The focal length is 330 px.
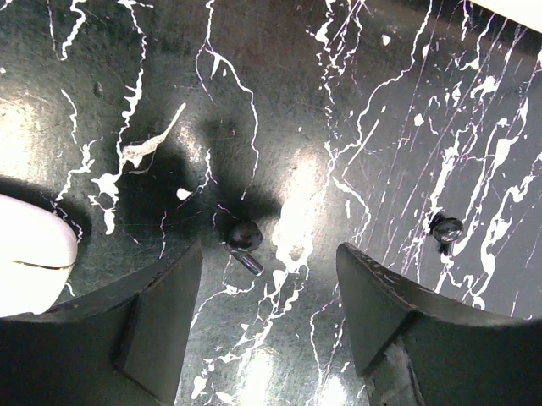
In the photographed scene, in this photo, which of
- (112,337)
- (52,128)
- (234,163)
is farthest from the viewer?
(234,163)

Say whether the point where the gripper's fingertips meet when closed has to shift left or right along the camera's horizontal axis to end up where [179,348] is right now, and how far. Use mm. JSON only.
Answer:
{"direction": "left", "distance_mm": 31}

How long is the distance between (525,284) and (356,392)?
0.578 feet

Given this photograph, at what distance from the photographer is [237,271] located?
17.1 centimetres

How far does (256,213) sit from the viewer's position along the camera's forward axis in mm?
166

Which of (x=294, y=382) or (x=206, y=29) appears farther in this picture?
(x=294, y=382)

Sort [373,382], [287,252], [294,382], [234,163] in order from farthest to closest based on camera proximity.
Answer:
[294,382] → [287,252] → [234,163] → [373,382]

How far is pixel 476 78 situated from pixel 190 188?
0.178 meters

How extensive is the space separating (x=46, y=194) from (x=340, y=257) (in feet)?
0.403

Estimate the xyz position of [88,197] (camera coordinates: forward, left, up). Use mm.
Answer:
(135, 76, 4)

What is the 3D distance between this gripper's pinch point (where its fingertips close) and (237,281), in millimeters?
35

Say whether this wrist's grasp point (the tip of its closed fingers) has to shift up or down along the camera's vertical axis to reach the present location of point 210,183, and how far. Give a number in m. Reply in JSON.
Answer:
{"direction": "up", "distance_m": 0.030}

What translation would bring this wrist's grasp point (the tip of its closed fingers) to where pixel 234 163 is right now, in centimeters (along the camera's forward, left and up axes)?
(0.5, 1.6, 3.9)

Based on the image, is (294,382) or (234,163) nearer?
(234,163)

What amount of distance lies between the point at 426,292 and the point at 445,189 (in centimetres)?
14.4

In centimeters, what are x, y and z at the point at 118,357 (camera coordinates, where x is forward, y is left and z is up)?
(7.0, 3.3, -3.2)

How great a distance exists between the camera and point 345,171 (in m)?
0.179

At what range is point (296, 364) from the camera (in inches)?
8.13

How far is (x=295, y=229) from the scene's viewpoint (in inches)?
6.98

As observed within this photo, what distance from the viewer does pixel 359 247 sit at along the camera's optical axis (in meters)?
0.198

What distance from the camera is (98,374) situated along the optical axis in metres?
0.063

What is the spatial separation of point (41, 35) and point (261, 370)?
19.4 cm

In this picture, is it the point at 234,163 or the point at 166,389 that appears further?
the point at 234,163

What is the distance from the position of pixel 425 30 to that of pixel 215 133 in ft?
0.409

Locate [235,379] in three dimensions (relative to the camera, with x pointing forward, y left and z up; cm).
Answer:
(19.1, 2.2, -10.1)

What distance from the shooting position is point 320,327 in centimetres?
20.5

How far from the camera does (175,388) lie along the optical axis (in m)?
0.112
